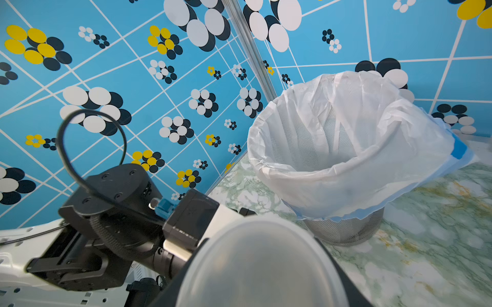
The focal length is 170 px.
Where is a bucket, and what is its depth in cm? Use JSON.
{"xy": [332, 170], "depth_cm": 19.3}
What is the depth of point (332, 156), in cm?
44.4
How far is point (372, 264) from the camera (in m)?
0.334
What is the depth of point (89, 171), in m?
0.513
